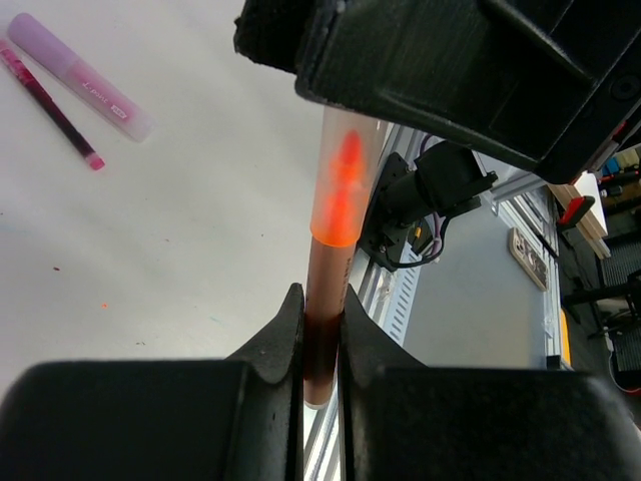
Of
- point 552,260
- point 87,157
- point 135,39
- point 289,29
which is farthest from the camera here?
point 552,260

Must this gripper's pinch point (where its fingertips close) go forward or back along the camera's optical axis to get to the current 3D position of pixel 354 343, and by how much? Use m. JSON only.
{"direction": "back", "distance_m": 0.059}

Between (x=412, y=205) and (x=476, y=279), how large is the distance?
246 mm

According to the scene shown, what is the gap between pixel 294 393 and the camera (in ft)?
0.30

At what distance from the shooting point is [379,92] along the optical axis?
0.07 metres

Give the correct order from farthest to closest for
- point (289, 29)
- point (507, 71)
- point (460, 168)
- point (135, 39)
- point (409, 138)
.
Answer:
point (409, 138) → point (460, 168) → point (135, 39) → point (507, 71) → point (289, 29)

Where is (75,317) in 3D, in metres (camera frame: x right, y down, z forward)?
(-0.173, 0.052, 0.268)

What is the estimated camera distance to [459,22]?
6.8 cm

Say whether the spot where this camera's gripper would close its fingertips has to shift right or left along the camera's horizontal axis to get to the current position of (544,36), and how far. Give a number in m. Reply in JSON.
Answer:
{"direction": "right", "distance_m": 0.049}

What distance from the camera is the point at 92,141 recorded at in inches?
12.38

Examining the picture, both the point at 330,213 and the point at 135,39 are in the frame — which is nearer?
the point at 330,213

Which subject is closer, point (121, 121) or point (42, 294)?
point (42, 294)

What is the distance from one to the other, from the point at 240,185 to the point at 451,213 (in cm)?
24.3

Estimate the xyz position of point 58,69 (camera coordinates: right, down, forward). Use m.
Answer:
(-0.211, -0.136, 0.306)

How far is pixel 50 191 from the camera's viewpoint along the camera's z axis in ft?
0.93

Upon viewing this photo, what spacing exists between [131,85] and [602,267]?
4.68 meters

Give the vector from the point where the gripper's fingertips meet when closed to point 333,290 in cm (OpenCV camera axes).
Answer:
(0.3, -0.6, -4.4)

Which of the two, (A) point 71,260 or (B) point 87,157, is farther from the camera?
(B) point 87,157

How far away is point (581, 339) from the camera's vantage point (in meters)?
3.30

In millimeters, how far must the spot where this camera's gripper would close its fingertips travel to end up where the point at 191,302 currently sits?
212

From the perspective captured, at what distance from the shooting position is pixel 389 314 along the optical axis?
1.594 feet

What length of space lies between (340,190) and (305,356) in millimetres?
53

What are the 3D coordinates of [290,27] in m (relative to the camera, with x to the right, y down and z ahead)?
(-0.006, -0.034, 0.062)

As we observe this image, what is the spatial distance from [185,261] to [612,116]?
1.017 ft

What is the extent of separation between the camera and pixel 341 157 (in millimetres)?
85

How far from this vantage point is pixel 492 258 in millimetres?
740

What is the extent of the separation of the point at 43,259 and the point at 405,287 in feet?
1.31
